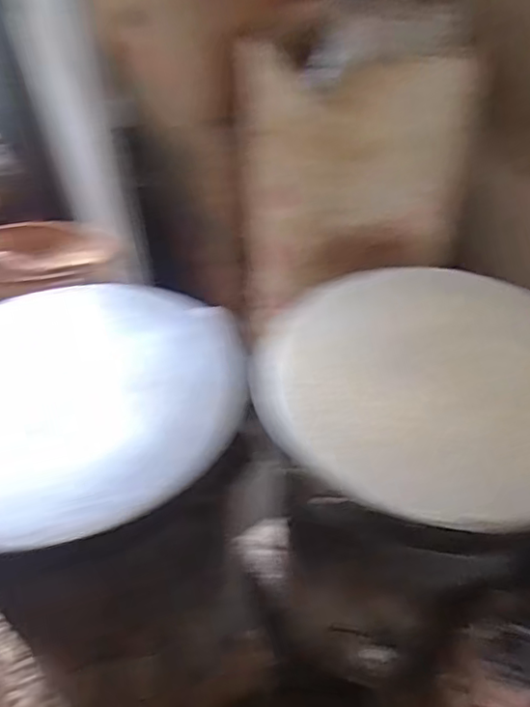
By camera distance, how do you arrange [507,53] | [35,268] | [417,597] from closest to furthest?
[417,597] < [507,53] < [35,268]

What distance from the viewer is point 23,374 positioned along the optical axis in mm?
701

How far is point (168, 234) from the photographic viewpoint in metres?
1.284

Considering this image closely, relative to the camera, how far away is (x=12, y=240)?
1.427 m

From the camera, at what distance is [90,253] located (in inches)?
62.01

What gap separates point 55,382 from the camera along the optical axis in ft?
2.306

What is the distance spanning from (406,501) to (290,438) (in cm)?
13.0

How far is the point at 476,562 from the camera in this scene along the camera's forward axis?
61.2 centimetres

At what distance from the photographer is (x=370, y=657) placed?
2.563 feet

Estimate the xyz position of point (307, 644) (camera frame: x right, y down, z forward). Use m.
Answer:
(0.070, 0.484, 0.974)

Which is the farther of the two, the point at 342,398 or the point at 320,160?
the point at 320,160

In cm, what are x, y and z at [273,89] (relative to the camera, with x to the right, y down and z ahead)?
(1.2, -38.0, 90.8)

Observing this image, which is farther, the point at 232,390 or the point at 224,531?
the point at 224,531

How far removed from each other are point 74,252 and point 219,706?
3.621ft

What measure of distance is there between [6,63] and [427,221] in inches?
62.18

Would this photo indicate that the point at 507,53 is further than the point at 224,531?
No

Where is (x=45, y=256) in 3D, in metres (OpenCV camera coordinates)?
(-0.532, -0.230, 1.485)

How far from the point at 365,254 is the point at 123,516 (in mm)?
569

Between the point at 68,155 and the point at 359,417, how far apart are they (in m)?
1.400

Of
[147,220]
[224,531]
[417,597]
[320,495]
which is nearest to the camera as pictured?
[320,495]

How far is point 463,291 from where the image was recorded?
0.765m

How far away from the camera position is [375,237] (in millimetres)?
941

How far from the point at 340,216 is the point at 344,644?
621mm
